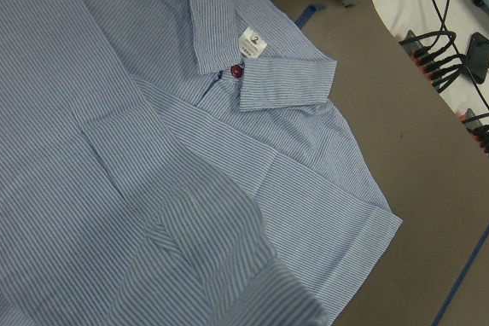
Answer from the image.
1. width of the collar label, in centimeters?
2.5 cm
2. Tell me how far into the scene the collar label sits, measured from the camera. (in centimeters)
38.8 cm
